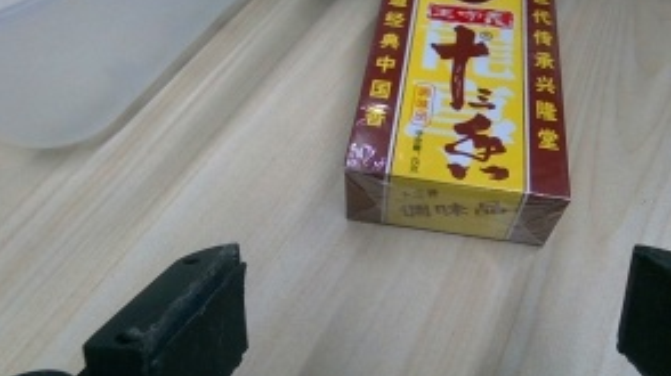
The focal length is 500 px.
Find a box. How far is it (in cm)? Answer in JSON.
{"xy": [455, 149], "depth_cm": 13.2}
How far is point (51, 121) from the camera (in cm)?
13.9
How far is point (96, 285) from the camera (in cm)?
13.4
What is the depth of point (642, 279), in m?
0.09
